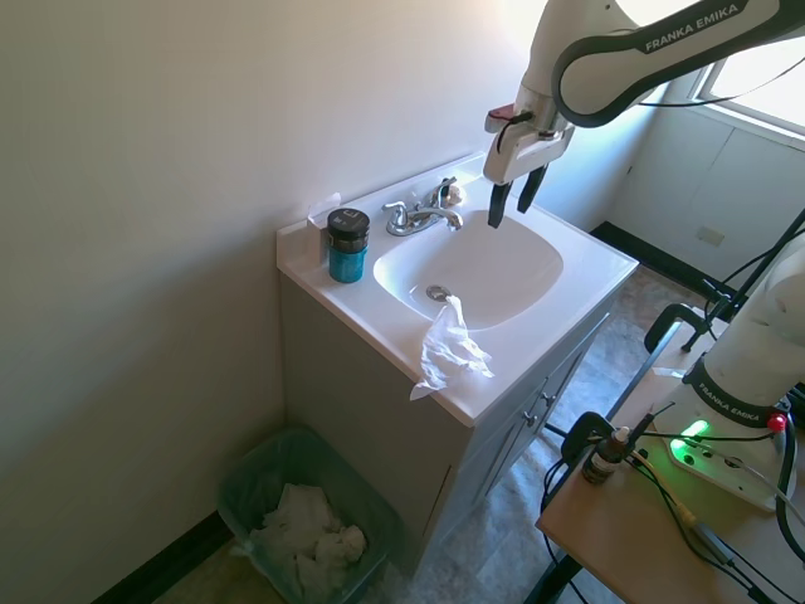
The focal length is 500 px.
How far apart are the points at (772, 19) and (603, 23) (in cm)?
20.1
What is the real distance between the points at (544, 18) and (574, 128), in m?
0.20
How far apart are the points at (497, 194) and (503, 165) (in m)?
0.08
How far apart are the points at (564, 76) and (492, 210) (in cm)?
26.5
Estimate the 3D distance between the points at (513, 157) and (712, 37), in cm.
27.1
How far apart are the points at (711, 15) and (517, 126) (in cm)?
26.0
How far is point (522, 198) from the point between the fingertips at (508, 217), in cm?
4.6
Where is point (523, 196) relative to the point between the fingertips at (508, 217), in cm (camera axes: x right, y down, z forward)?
2.8, -3.7, 1.0
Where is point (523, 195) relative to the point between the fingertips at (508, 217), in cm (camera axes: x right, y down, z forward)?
2.8, -3.9, 0.9
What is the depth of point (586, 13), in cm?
61.9
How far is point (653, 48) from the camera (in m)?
0.52
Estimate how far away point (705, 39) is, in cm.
50.1
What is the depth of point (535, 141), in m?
0.74
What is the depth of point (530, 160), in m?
0.76
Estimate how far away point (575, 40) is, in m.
0.64
